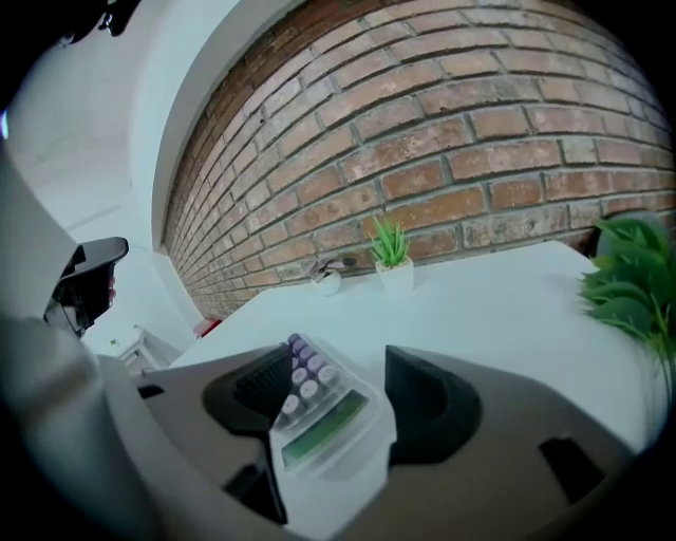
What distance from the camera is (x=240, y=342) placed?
0.276 metres

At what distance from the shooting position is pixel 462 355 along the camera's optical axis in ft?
0.376

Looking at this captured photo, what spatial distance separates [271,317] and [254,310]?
0.115m

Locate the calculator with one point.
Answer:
(322, 413)

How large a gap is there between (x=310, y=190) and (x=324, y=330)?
278 mm

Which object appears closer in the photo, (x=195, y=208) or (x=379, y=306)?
(x=379, y=306)

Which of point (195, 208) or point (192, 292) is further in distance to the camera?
point (192, 292)

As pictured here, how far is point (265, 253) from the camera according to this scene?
1.532 feet

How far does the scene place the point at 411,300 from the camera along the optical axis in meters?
0.214

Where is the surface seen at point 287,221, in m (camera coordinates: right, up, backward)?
(-0.125, 0.116, -0.379)

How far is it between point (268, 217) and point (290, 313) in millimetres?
262

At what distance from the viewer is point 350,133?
23.7cm

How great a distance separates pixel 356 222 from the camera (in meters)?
0.309

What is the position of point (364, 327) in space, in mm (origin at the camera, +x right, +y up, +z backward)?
(36, -79, -204)

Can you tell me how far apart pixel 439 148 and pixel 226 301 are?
110.3cm

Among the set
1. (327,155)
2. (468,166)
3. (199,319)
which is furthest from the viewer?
(199,319)

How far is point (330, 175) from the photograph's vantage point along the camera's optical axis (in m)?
0.288

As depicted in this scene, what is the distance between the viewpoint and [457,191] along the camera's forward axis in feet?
0.690
